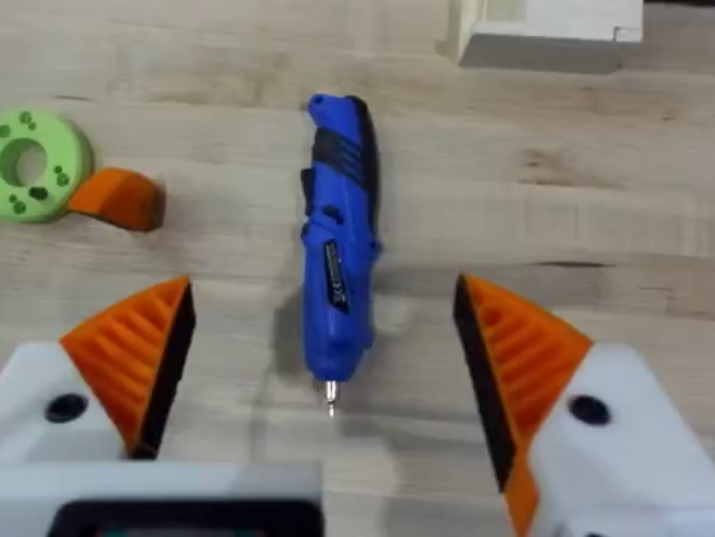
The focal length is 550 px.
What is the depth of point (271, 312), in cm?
41.2
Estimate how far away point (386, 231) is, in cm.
41.3
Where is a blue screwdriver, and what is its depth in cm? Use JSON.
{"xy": [341, 176], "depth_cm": 38.0}
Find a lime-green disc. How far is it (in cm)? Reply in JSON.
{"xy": [24, 202], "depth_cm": 40.6}
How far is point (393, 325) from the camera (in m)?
0.407
